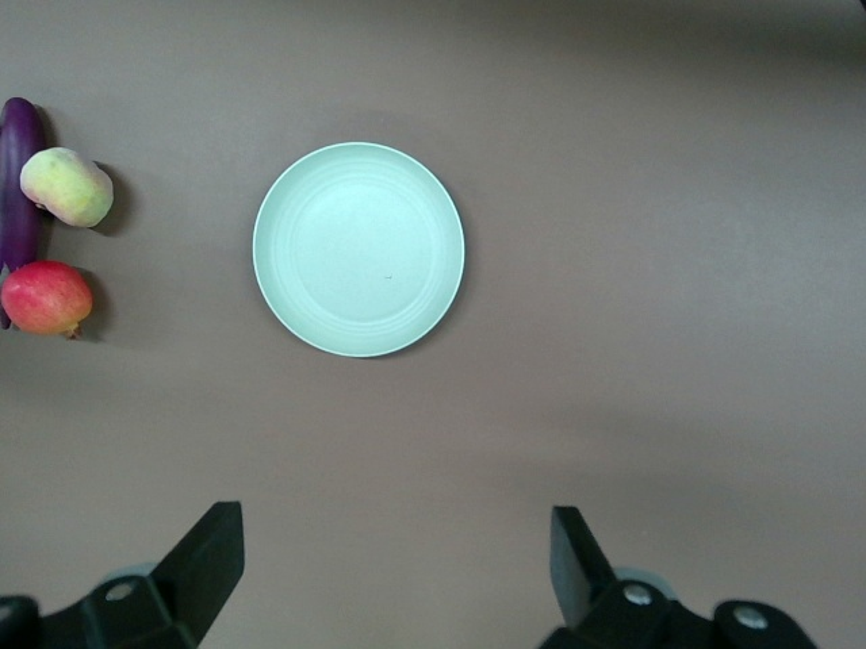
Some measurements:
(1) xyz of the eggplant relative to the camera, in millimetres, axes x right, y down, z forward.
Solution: -429, -199, 538
